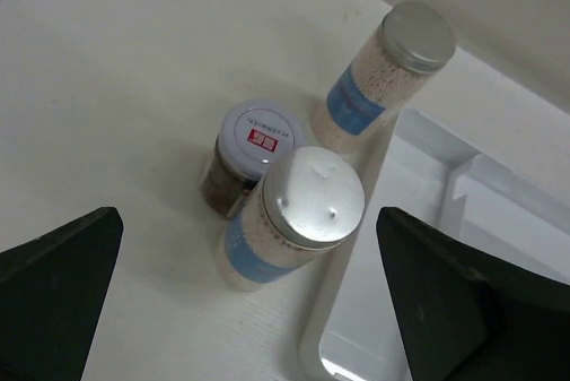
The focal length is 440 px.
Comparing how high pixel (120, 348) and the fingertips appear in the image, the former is lower.
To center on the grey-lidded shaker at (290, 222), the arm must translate right.
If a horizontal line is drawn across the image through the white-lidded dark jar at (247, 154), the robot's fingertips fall below it.
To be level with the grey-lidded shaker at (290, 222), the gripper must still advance 0.042m.
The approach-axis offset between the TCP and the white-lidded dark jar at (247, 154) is 0.118m.
